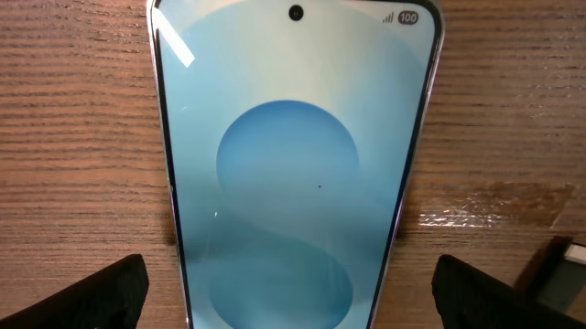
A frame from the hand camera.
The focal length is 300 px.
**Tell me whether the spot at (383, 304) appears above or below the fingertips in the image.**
below

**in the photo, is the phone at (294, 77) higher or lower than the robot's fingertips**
higher

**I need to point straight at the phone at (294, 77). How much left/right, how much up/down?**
right 0.0in / up 2.3in

